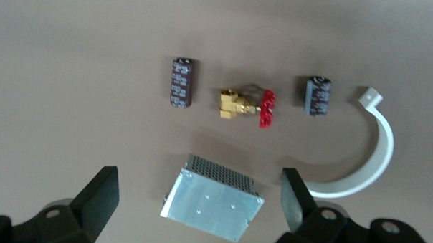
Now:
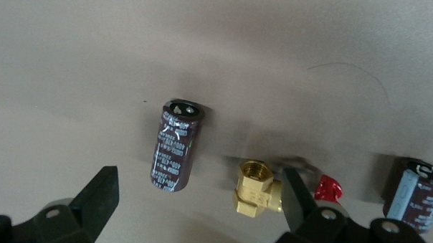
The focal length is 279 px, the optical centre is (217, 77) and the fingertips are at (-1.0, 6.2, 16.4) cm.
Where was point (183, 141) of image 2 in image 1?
[185, 77]
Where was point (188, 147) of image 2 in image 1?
[189, 80]
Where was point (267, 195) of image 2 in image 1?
[235, 104]
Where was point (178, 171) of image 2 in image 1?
[185, 95]
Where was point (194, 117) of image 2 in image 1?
[190, 63]
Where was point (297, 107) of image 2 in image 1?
[247, 54]
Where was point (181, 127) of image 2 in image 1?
[183, 69]
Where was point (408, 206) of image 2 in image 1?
[311, 99]
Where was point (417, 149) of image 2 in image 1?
[316, 70]
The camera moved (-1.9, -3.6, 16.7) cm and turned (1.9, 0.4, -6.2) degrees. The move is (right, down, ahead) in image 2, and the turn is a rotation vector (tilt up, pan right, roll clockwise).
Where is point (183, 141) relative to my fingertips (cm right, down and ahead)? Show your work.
Match in image 1: (185, 77)
Lens distortion: small
With the camera's turn undone = (185, 77) rotated by (-1.9, -0.4, 6.2) degrees = (183, 83)
Disparity in y = 83 − 141 = -58 px
Pixels from centre = 83 − 77 = 6 px
Depth = (focal length × move down − pixels from centre × move ahead) / disparity = (279 × (-3.6) − 6 × 16.7) / (-58) = (-1004.4 − 100.2) / (-58) = -1104.6 / (-58) = 19.0 cm
Right of the camera = (x − centre x) × depth / focal length = (183 − 217) × 19.0 / 279 = -2.3 cm
Down from the camera = (y − centre y) × depth / focal length = (141 − 77) × 19.0 / 279 = 4.4 cm
From the fingertips = (right, down, depth) − fingertips = (-2.3, 4.4, 19.0) − (-1.0, 6.2, 16.4) = (-1.3, -1.8, 2.6) cm
Between the fingers? no
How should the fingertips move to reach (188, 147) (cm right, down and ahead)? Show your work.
Match in image 1: (189, 80)
Lens distortion: small
With the camera's turn undone = (189, 80) rotated by (-1.9, -0.4, 6.2) degrees = (186, 86)
Disparity in y = 86 − 147 = -61 px
Pixels from centre = 86 − 77 = 9 px
Depth = (focal length × move down − pixels from centre × move ahead) / disparity = (279 × (-3.6) − 9 × 16.7) / (-61) = (-1004.4 − 150.3) / (-61) = -1154.7 / (-61) = 18.9 cm
Right of the camera = (x − centre x) × depth / focal length = (188 − 217) × 18.9 / 279 = -2.0 cm
Down from the camera = (y − centre y) × depth / focal length = (147 − 77) × 18.9 / 279 = 4.7 cm
From the fingertips = (right, down, depth) − fingertips = (-2.0, 4.7, 18.9) − (-1.0, 6.2, 16.4) = (-1.0, -1.5, 2.5) cm
Between the fingers? no
